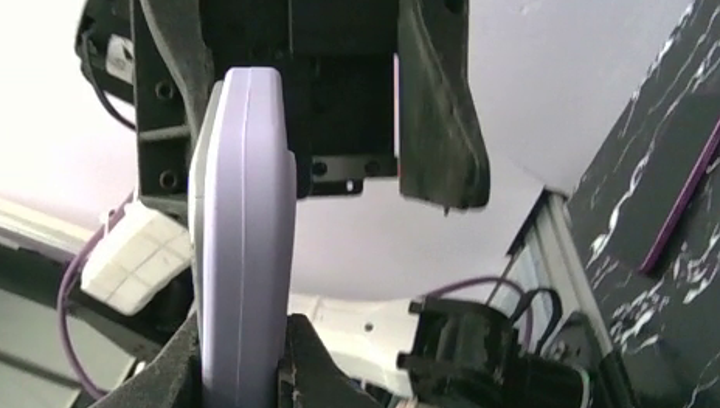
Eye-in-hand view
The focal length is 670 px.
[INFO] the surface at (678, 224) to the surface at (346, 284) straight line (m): 0.446
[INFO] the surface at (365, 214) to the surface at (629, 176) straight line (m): 0.310
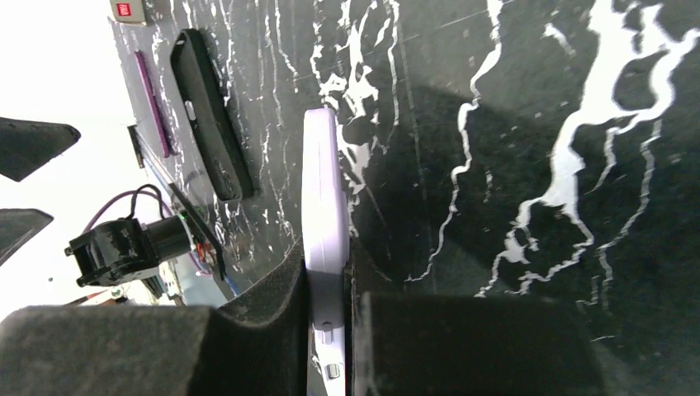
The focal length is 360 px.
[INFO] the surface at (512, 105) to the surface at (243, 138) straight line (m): 0.230
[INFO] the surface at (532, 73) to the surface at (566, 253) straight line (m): 0.059
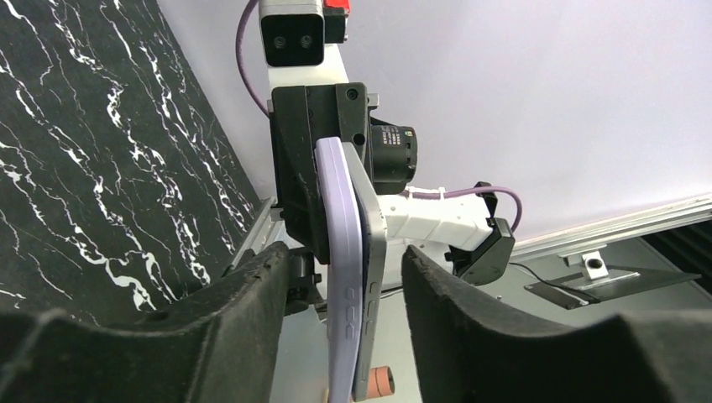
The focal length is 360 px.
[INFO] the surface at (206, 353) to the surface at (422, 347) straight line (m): 0.061
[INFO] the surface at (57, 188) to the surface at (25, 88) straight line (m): 0.100
